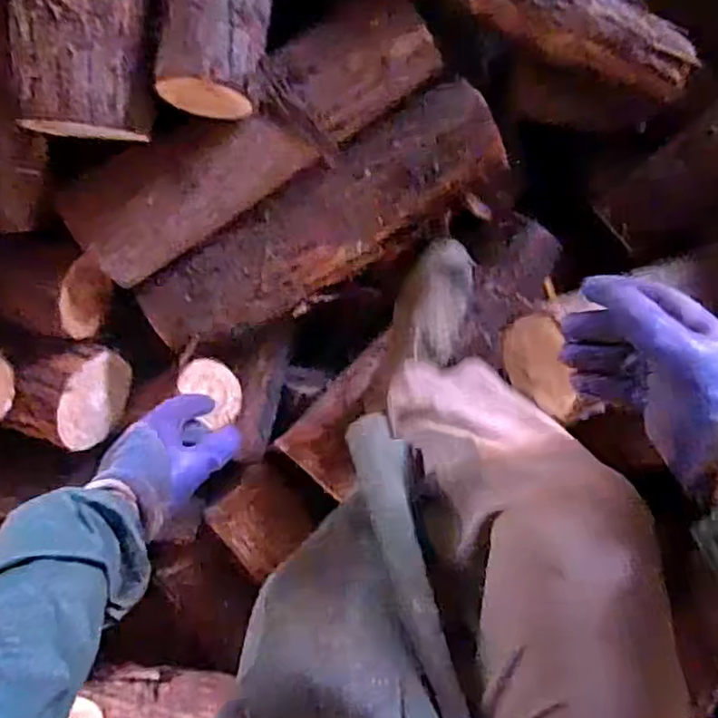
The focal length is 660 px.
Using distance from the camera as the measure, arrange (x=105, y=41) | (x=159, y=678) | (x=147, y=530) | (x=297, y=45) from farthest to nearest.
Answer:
(x=159, y=678)
(x=297, y=45)
(x=105, y=41)
(x=147, y=530)

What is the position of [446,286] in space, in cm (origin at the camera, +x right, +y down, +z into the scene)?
(10.6, -8.7, 79.8)

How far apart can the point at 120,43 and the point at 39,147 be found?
0.523ft

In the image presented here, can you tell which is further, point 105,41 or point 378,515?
point 105,41

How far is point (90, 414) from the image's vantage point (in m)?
0.892

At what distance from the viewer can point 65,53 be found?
67.4 centimetres

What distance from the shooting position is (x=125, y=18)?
69.0 centimetres

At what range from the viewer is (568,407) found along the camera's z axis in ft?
2.572

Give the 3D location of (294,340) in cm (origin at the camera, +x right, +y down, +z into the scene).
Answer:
(-9.7, -2.8, 99.0)

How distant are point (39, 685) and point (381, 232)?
25.35 inches

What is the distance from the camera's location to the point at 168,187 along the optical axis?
0.797 meters

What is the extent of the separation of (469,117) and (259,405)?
50.2cm

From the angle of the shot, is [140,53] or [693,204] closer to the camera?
[140,53]

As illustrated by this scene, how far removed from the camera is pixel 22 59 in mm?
677

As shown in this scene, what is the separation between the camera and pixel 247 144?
786 millimetres

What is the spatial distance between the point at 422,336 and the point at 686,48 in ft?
1.604

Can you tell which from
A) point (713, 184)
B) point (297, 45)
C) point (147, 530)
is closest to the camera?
point (147, 530)

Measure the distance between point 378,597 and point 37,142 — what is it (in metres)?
0.626

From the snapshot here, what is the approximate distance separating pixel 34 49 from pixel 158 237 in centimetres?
23.3

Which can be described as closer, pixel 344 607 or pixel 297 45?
pixel 344 607

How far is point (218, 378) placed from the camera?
87.0 centimetres

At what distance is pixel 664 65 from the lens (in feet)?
2.673

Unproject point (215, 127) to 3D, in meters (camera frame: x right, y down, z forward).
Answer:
(-0.169, -0.273, 0.776)
